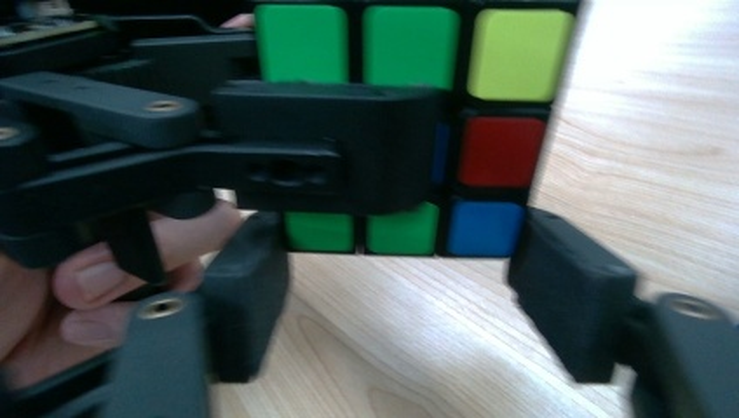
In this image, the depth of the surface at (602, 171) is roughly 22.4 cm.
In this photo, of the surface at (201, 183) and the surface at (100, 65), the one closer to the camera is the surface at (201, 183).
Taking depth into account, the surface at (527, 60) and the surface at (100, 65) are 10.9 cm apart.
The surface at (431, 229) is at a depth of 9.2 cm.
